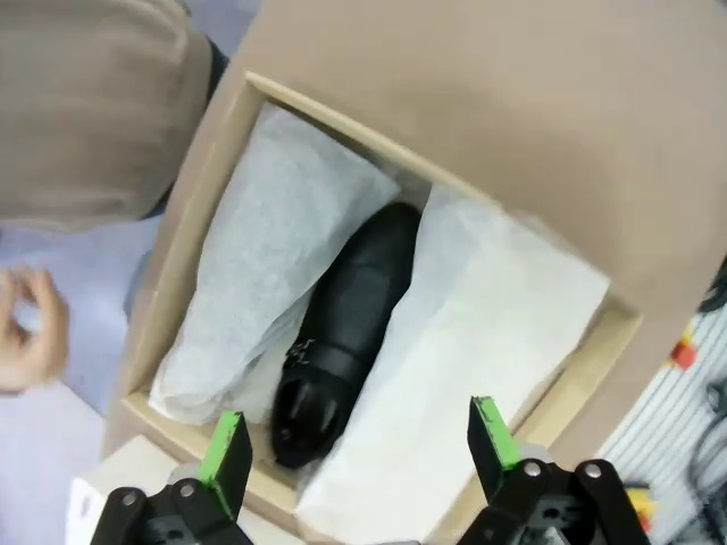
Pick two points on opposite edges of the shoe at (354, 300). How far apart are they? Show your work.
True size ≈ 28.1 cm
Edges: (281, 466), (399, 202)
Size in pixels = sqrt((399 - 281)^2 + (466 - 202)^2) = 289 px
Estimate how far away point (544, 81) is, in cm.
34.5
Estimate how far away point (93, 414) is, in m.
1.801
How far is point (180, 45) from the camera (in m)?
0.457
